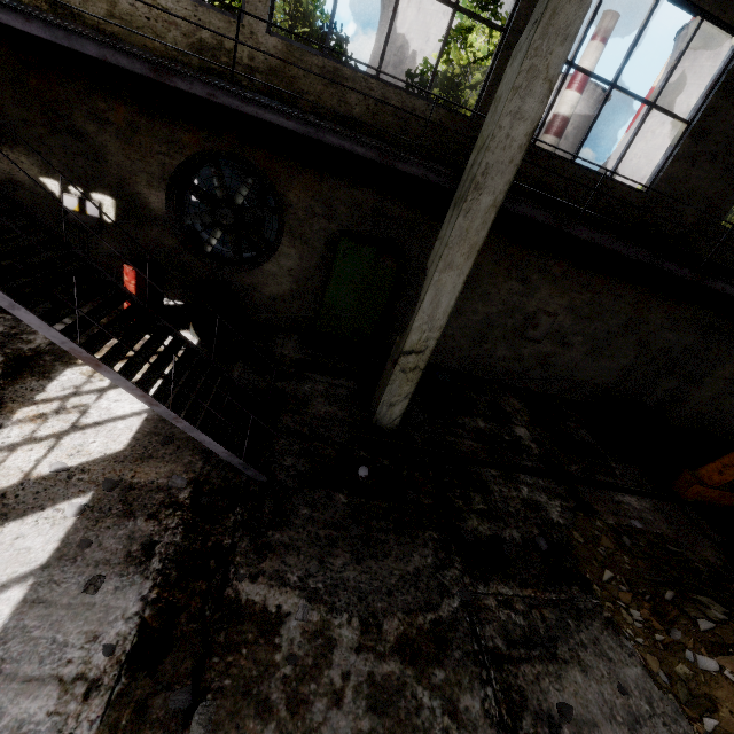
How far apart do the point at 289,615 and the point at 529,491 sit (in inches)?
176

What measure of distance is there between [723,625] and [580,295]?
21.2 ft

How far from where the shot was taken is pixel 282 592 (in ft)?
12.0

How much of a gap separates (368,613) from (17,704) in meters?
2.73

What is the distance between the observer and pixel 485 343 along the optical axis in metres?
9.13

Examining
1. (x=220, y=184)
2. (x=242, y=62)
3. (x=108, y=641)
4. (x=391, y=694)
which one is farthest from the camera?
(x=220, y=184)

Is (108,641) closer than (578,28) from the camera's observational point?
Yes

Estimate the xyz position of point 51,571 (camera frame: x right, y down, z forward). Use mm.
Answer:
(-2768, 1793, 3215)

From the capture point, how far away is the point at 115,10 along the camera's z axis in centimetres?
558

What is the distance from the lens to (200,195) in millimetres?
6992

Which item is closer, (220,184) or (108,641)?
(108,641)

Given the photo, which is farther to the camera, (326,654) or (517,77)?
(517,77)

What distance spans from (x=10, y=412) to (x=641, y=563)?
875cm

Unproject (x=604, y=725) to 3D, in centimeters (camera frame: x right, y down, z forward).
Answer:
(232, 350, 358)

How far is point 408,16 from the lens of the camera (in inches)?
2319

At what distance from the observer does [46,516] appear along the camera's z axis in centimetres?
357

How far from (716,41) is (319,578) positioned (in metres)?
107

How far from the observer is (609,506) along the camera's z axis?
6.63 metres

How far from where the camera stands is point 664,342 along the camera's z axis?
9.54 m

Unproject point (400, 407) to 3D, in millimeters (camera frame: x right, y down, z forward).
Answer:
(569, 684, 6168)

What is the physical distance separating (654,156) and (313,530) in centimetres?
9958

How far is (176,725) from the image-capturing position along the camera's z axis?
8.79 ft

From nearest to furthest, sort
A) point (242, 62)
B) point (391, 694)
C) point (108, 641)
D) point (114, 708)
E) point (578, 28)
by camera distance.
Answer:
point (114, 708), point (108, 641), point (391, 694), point (578, 28), point (242, 62)
